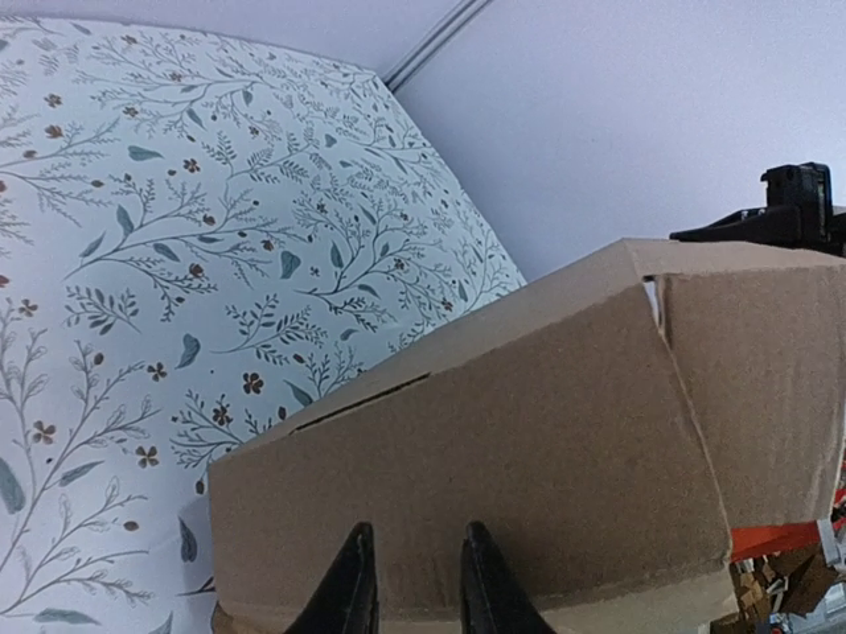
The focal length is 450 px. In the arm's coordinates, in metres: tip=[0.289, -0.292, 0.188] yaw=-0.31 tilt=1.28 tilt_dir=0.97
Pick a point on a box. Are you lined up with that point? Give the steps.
Box: pixel (603, 415)
Spot straight below the gripper: (182, 574)
Error right in the picture ≈ 0.009 m
Error up in the picture ≈ 0.019 m
Picture right, in the arm's axes = (cos(yaw), sin(yaw)) = (cos(-0.31), sin(-0.31)) = (0.952, -0.305)
Picture up, in the arm's axes = (-sin(yaw), cos(yaw)) = (0.305, 0.952)
Move = error right · picture right + error up · picture up = 0.009 · (0.952, -0.305) + 0.019 · (0.305, 0.952) = (0.014, 0.015) m
Goal = tip + move = (0.289, -0.292) + (0.014, 0.015) = (0.303, -0.277) m
Distance to move = √(0.014² + 0.015²) = 0.021 m
Lined up (within 0.02 m)? 0.021 ≥ 0.02, so no
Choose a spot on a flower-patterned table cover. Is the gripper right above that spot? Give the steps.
Flower-patterned table cover: pixel (233, 225)
Spot straight below the gripper: (182, 574)
Error right in the picture ≈ -0.040 m, after correcting for the viewing angle (in raw pixels, the point is right of the landing spot)
Error up in the picture ≈ 0.265 m
Picture right, in the arm's axes = (cos(yaw), sin(yaw)) = (cos(-0.31), sin(-0.31)) = (0.952, -0.305)
Picture up, in the arm's axes = (-sin(yaw), cos(yaw)) = (0.305, 0.952)
Move = error right · picture right + error up · picture up = -0.040 · (0.952, -0.305) + 0.265 · (0.305, 0.952) = (0.043, 0.264) m
Goal = tip + move = (0.289, -0.292) + (0.043, 0.264) = (0.332, -0.028) m
Distance to move = √(0.043² + 0.264²) = 0.267 m
Lined up (within 0.02 m)? 0.267 ≥ 0.02, so no
